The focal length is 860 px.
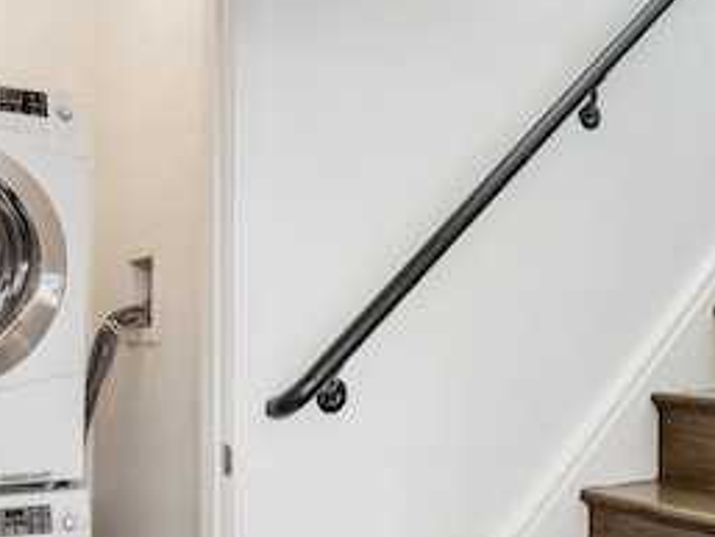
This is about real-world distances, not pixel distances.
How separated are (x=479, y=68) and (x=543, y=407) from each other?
30.1 inches

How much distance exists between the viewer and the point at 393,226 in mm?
1802

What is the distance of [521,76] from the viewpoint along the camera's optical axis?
2.00 m

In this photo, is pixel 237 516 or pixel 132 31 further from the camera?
pixel 132 31

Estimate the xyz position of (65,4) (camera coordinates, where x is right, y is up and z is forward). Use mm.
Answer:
(-1016, 904, 3002)

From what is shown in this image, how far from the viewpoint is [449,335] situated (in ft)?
6.07

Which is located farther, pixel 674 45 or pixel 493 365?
pixel 674 45

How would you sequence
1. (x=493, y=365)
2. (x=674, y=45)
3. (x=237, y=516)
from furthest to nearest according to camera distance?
(x=674, y=45)
(x=493, y=365)
(x=237, y=516)

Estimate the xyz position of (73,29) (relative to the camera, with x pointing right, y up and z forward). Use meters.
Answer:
(-0.99, 0.82, 3.01)

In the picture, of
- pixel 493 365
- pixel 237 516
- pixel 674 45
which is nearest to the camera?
pixel 237 516

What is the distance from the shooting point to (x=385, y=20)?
1.83 m

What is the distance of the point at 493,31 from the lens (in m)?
1.97

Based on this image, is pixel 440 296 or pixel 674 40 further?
pixel 674 40

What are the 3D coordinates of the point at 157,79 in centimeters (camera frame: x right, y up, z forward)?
(-56, 51, 240)

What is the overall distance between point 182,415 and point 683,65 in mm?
1537

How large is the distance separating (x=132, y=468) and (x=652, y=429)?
1440mm

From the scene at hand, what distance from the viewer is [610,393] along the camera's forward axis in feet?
6.80

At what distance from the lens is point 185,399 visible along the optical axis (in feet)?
6.97

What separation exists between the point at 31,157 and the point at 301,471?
2.98 ft

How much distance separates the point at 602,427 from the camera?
79.8 inches

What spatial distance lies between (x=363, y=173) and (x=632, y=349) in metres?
0.84

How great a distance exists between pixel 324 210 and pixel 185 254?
545 millimetres

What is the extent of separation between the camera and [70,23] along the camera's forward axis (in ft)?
9.86
